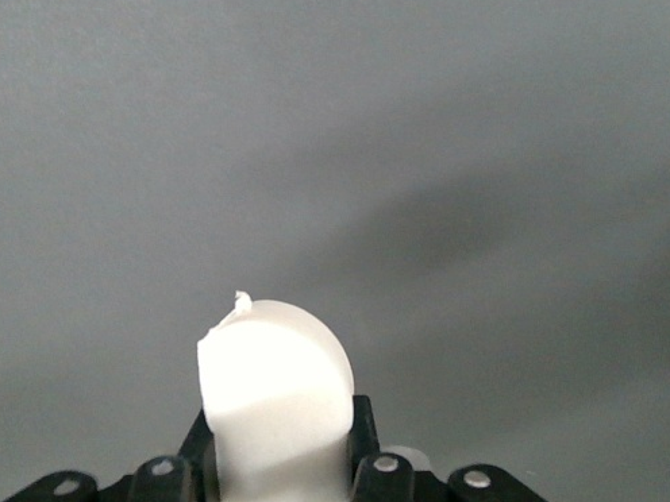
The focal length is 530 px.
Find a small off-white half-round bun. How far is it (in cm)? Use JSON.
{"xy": [276, 421], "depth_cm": 13.8}
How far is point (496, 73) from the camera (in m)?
0.380
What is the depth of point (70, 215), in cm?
37.7
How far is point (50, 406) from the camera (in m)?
0.425
